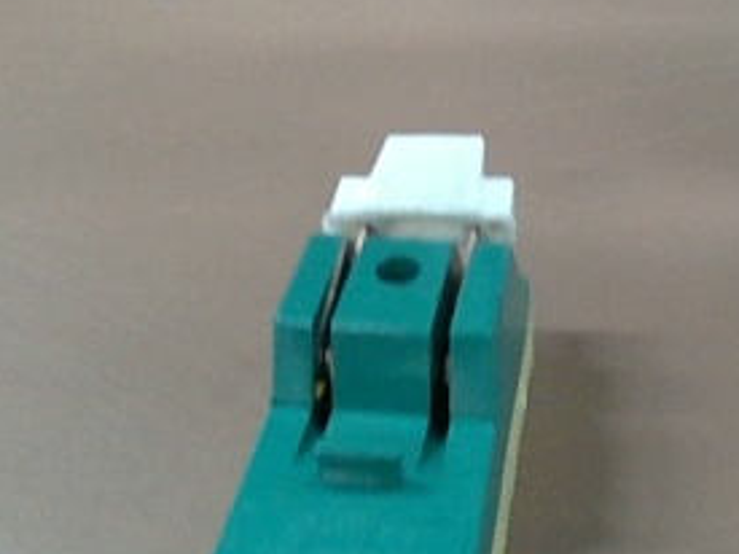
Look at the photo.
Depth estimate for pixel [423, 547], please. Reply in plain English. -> Relative to the camera, pixel [423, 547] sits at a depth of 16.8 cm.
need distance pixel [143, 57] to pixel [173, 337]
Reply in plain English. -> Pixel [143, 57] and pixel [173, 337] sit about 15.9 cm from each other.
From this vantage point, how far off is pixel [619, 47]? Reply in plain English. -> The camera sees pixel [619, 47] at a depth of 36.5 cm.
